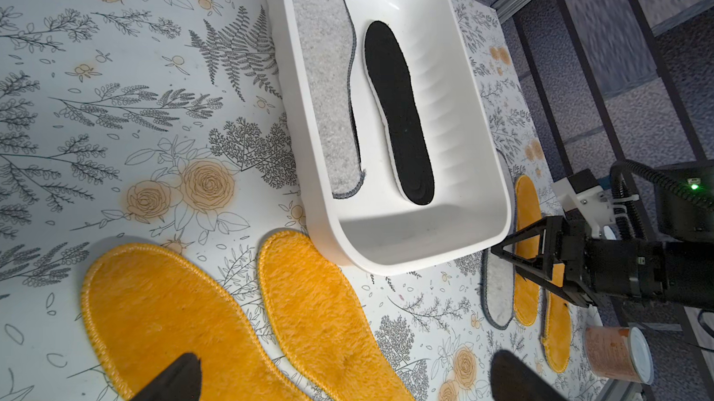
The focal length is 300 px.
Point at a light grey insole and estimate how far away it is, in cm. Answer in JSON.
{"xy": [326, 30], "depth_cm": 32.6}
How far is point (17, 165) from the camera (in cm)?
18.1
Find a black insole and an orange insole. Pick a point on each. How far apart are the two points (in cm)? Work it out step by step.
Black insole: pixel (388, 72), depth ≈ 37.6 cm
Orange insole: pixel (318, 319), depth ≈ 25.0 cm
Gap across the image ≈ 25.5 cm
Depth gap = 37.6 - 25.0 = 12.6 cm
Total distance = √(gap across the image² + depth gap²) = √(25.5² + 12.6²) = 28.4 cm
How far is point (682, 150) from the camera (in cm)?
50.2
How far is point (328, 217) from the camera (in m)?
0.21
